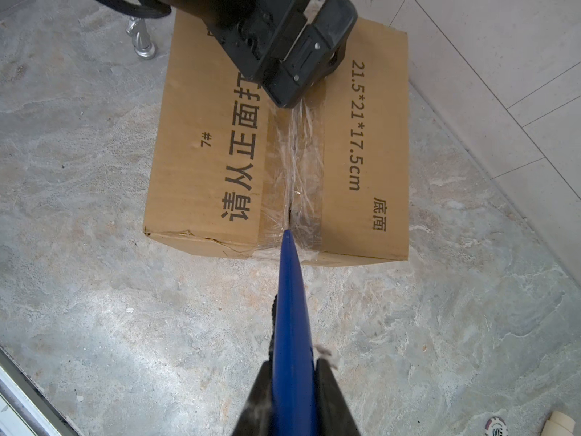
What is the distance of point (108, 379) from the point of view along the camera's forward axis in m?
0.300

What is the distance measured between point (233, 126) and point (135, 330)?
28.8 centimetres

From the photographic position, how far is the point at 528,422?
1.276 ft

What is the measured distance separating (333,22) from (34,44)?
460 millimetres

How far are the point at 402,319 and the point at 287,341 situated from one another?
0.374 m

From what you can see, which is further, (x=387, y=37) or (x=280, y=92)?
(x=387, y=37)

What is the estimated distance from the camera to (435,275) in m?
0.410

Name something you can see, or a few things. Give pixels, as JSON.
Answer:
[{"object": "little round chip", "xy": [496, 426]}]

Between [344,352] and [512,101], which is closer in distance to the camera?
[344,352]

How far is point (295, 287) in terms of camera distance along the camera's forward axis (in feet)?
0.315

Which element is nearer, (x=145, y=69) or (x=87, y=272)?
(x=87, y=272)

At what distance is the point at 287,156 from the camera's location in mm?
203

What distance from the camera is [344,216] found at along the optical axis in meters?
0.199

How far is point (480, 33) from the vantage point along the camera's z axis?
385 millimetres

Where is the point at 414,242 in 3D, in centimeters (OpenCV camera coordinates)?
(21.1, 4.2, 41.5)

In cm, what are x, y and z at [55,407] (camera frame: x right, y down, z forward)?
(-29.6, 22.2, 28.9)

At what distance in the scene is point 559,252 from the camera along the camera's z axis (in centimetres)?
47.6

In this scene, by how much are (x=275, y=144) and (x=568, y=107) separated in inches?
17.36
